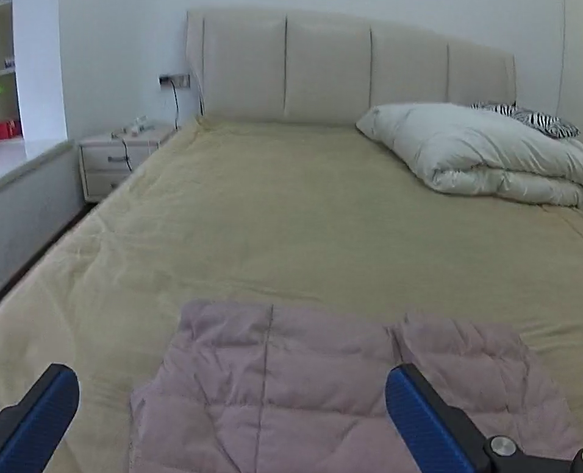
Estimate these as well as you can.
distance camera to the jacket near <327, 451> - 26.9 cm.
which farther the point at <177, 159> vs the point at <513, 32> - The point at <513, 32>.
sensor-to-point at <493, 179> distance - 114.7 cm.
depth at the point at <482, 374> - 35.6 cm.
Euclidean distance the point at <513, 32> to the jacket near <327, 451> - 249.8 cm.
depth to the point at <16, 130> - 176.4 cm.
